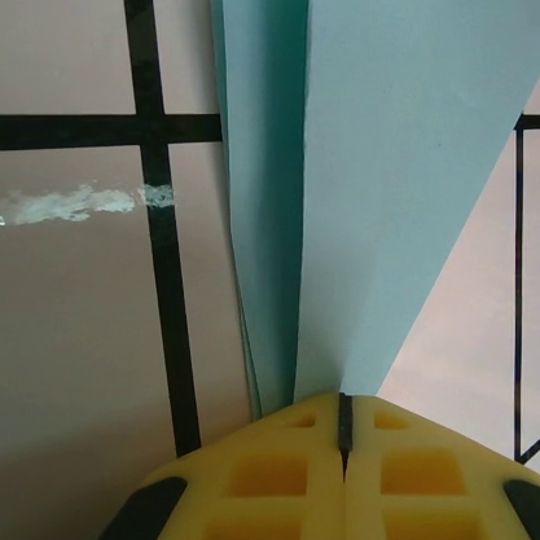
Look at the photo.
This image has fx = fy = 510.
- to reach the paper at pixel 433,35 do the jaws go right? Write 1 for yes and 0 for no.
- 1
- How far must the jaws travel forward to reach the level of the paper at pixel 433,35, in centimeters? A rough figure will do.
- 4 centimeters.
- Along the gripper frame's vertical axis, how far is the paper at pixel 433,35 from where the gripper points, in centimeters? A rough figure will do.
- Up 6 centimeters.
